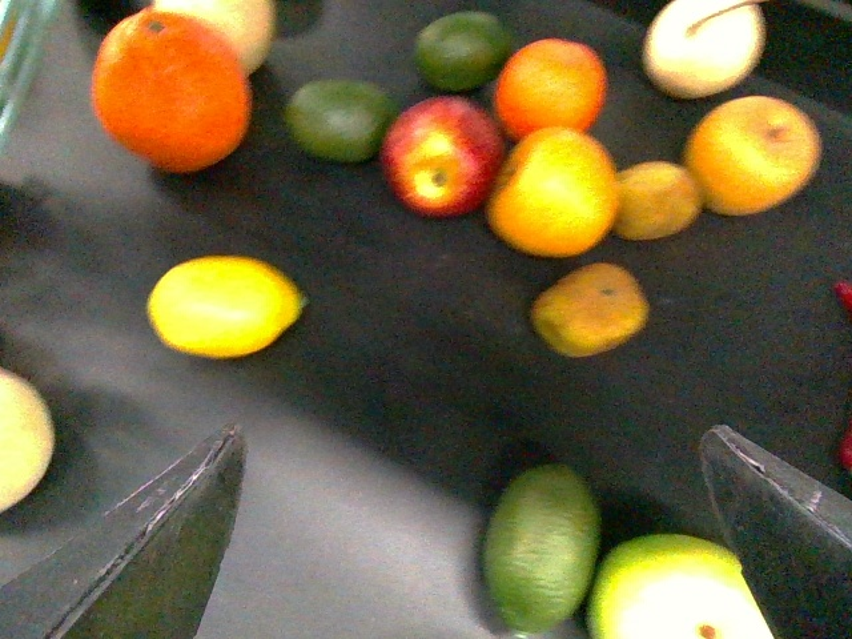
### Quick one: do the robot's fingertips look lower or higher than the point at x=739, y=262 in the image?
Lower.

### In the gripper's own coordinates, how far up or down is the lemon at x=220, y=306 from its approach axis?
Down by 0.069 metres.

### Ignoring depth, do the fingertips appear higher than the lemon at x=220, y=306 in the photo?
No.

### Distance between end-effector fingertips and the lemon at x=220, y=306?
Roughly 0.232 metres.

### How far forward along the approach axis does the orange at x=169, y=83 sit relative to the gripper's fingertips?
Roughly 0.275 metres.

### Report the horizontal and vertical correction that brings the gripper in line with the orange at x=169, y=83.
Left by 0.165 metres, up by 0.037 metres.

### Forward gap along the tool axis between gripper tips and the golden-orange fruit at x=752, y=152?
Roughly 0.285 metres.

